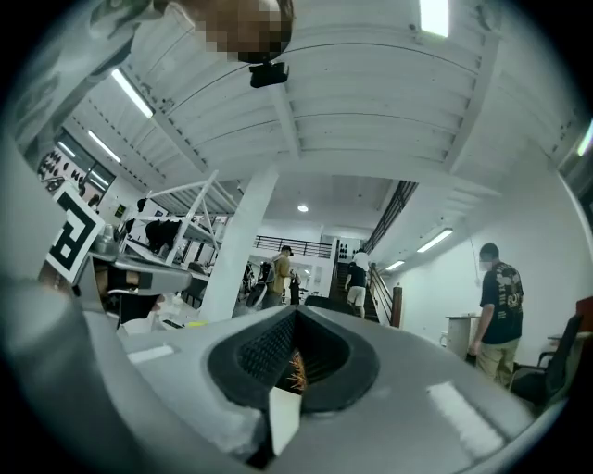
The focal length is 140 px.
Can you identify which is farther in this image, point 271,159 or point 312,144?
point 271,159

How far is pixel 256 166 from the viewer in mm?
1884

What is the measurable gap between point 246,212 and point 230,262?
56.2cm

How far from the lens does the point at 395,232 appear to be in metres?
2.947

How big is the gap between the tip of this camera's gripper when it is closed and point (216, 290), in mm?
1369

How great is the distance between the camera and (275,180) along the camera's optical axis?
73.49 inches

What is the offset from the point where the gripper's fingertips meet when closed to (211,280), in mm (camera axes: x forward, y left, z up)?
(1092, 808, -367)

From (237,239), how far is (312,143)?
1.485 meters

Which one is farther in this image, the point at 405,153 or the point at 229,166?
the point at 229,166

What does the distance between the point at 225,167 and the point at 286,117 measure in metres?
1.437

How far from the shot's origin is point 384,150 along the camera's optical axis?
4.619 feet

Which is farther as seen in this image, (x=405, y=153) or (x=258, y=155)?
(x=258, y=155)

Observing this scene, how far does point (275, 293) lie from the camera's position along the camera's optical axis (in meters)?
2.062

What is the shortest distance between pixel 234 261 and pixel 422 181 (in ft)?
7.869

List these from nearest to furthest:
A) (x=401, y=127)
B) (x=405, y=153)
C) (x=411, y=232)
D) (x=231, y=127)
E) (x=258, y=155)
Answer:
(x=401, y=127) < (x=405, y=153) < (x=231, y=127) < (x=258, y=155) < (x=411, y=232)

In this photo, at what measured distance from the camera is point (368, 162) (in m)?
1.480

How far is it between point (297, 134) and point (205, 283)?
7.073 feet

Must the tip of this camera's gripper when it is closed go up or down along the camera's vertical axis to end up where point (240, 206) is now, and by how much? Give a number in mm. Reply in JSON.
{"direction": "up", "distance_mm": 398}

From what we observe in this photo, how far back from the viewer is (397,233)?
9.615 feet

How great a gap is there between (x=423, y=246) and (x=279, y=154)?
3.426 m

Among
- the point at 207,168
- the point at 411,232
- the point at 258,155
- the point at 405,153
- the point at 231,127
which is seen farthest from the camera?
the point at 411,232

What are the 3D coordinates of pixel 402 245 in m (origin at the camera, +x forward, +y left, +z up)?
(3.322, -2.909, -0.234)

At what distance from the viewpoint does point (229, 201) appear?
4.819 feet

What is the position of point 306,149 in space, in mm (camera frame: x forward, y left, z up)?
(1709, -130, 1184)

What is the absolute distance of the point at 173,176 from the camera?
8.256ft

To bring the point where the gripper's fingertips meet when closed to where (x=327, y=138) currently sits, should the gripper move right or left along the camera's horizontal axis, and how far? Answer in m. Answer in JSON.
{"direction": "right", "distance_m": 0.386}

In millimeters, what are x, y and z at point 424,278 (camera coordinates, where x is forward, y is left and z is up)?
(2874, -3392, -1085)
